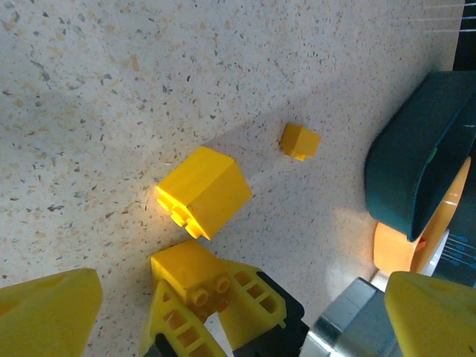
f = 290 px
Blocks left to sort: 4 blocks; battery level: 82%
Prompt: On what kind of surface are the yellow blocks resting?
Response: They are resting on a pale, speckled surface that resembles a countertop.

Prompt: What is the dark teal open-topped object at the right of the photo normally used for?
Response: Holding or containing things

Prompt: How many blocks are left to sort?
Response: 4 blocks

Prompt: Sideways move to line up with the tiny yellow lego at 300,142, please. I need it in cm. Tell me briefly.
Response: From here, 4.4 cm right.

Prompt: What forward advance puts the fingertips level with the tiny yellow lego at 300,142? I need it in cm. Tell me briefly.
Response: Still 14.6 cm.

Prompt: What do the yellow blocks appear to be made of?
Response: Plastic

